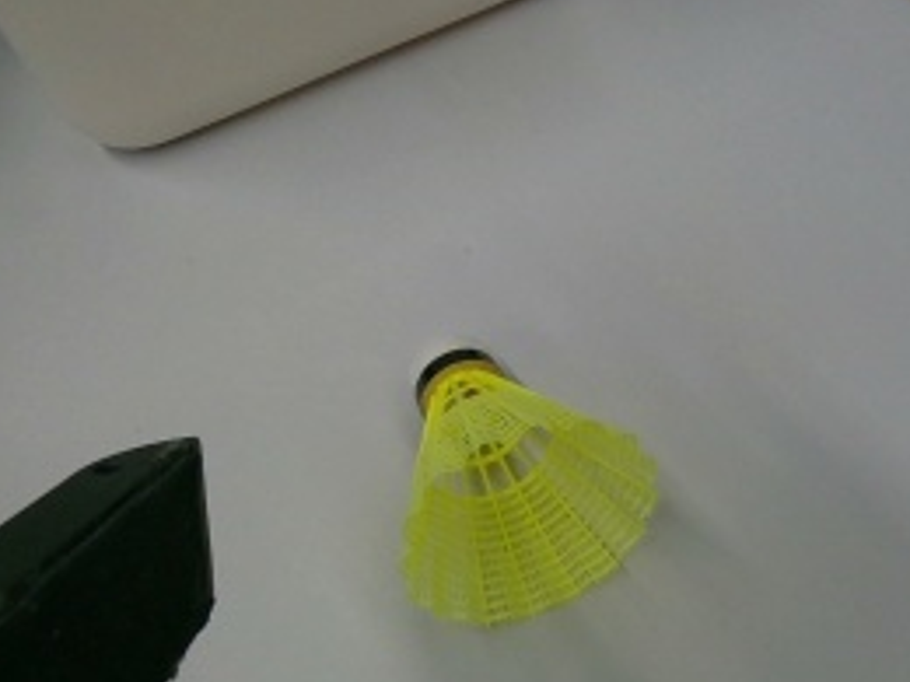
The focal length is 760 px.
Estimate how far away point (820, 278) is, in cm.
25.3
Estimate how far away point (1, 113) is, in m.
0.35
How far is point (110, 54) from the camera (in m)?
0.28
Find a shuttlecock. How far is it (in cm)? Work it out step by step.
Position in the image: (523, 501)
Edge pixels: (519, 621), (541, 395)
Span in the image = sqrt((541 - 519)^2 + (621 - 395)^2) = 227 px
Physical span ≈ 6.0 cm
Distance = focal length * physical span / span in the image = 760 * 6.0 / 227 = 20.1 cm
